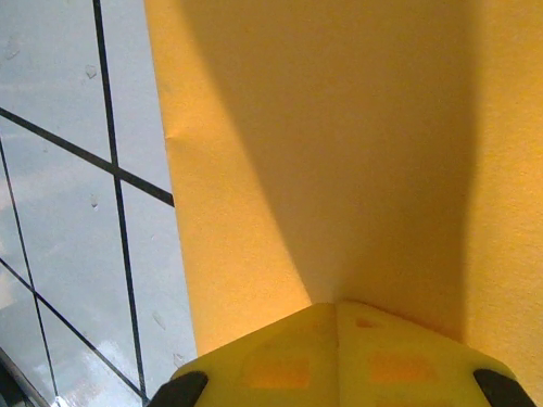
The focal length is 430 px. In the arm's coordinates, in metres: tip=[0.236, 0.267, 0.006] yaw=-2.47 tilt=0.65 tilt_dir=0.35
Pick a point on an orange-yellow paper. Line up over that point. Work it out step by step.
Orange-yellow paper: at (396, 81)
Going straight down, the gripper lands at: (340, 322)
Error right in the image: about 0.013 m
Error up in the image: about 0.052 m
Image right, in the arm's axes = (cos(yaw), sin(yaw)) = (cos(-2.47), sin(-2.47)) = (-0.783, -0.622)
Image up, in the arm's axes = (-sin(yaw), cos(yaw)) = (0.622, -0.783)
Move = error right * image right + error up * image up = 0.013 * (-0.783, -0.622) + 0.052 * (0.622, -0.783) = (0.022, -0.049) m
New position = tip + move = (0.236, 0.267) + (0.022, -0.049) = (0.258, 0.218) m
Length of the move = sqrt(0.022^2 + (-0.049)^2) = 0.054 m
Lined up before the move (within 0.02 m)? 0.054 >= 0.02, so no
